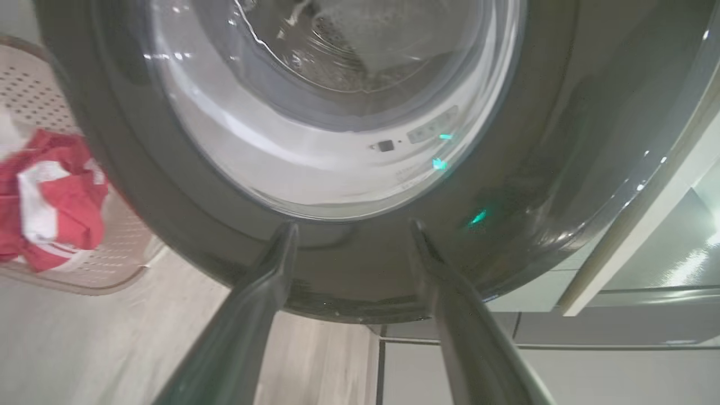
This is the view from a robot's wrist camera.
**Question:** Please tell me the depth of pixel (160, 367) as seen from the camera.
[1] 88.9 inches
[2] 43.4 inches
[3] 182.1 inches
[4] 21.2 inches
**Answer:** 4

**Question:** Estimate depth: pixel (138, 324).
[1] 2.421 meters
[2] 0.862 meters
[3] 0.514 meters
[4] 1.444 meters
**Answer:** 3

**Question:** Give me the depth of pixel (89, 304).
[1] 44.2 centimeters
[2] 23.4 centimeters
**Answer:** 1

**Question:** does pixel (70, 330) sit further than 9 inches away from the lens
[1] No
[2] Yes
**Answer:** 2

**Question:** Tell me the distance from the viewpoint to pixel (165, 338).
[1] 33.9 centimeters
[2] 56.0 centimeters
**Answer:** 2

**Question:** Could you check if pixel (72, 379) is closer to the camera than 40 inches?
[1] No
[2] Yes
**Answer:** 2

